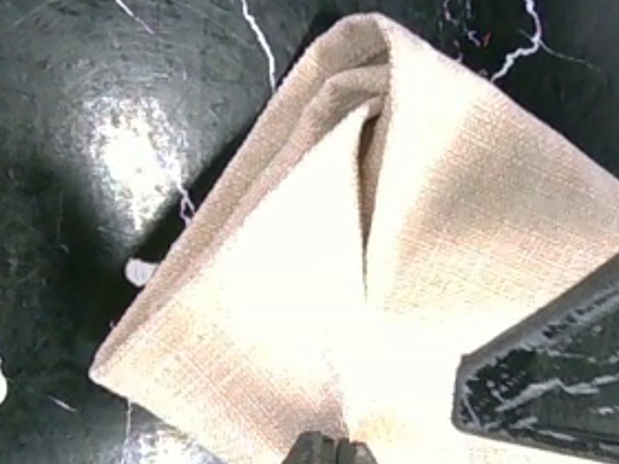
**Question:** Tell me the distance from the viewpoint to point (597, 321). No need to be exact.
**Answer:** 5 inches

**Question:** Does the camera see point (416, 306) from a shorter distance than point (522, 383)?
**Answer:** no

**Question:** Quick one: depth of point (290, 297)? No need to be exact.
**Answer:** 6 inches

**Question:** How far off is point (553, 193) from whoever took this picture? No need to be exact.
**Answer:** 6 inches

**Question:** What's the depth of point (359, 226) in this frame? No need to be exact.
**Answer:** 6 inches

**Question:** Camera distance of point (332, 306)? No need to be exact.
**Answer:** 6 inches

